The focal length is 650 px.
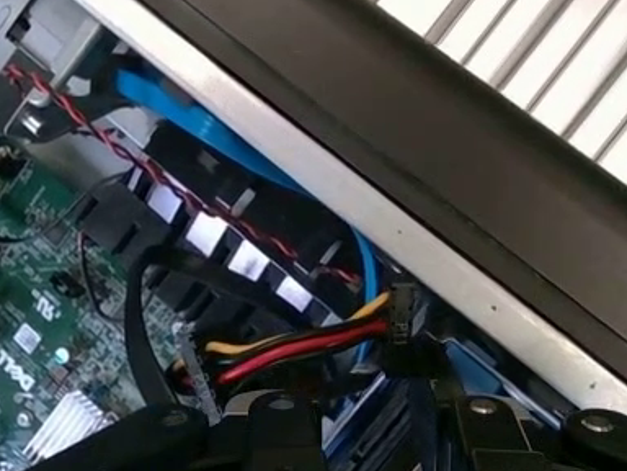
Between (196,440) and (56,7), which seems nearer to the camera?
(196,440)

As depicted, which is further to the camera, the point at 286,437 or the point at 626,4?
the point at 626,4

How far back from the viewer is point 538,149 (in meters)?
0.15

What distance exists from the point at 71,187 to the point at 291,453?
29.7cm

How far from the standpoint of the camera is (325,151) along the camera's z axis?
164 mm

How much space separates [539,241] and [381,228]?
0.04 meters

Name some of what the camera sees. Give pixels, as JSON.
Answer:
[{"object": "blue cable", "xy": [206, 134]}]

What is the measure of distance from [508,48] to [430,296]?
0.664 ft

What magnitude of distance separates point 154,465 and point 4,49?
0.22 meters

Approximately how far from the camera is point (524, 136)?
15.6 centimetres

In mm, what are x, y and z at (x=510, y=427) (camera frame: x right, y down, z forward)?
(31, 30, 102)

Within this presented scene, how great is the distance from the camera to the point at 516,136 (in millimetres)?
155

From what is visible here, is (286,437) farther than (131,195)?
No

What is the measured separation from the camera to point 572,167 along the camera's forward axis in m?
0.15

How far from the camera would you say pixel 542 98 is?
1.046 feet

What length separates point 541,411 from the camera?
168 millimetres

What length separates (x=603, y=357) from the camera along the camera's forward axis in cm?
15.1

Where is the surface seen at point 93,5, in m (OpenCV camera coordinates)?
(-0.062, -0.065, 0.176)
